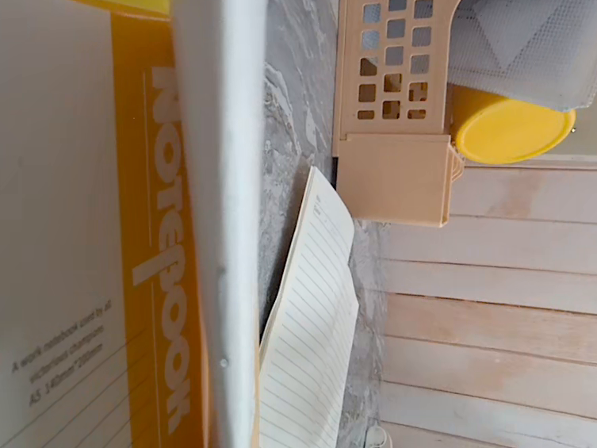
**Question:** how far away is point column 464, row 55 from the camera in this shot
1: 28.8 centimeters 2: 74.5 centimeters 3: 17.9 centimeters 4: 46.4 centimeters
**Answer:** 4

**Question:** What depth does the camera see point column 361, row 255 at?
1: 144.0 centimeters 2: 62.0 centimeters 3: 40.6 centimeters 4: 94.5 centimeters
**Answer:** 2

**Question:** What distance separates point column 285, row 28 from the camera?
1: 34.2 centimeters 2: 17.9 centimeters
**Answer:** 1

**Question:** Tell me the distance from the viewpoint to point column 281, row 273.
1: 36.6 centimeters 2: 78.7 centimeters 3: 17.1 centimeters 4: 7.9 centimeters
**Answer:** 1

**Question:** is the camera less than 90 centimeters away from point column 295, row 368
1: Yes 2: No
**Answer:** 1

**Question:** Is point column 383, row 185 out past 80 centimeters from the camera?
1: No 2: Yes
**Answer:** 1

